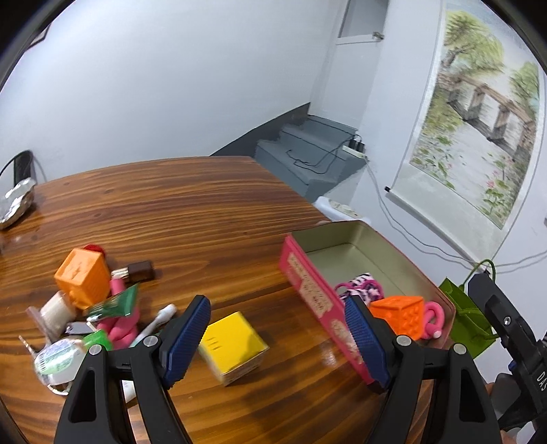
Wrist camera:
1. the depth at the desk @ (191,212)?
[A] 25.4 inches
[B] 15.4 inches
[B] 15.4 inches
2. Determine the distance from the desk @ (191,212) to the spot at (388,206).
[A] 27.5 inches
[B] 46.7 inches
[B] 46.7 inches
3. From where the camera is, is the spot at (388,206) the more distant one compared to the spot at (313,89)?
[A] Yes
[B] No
[B] No
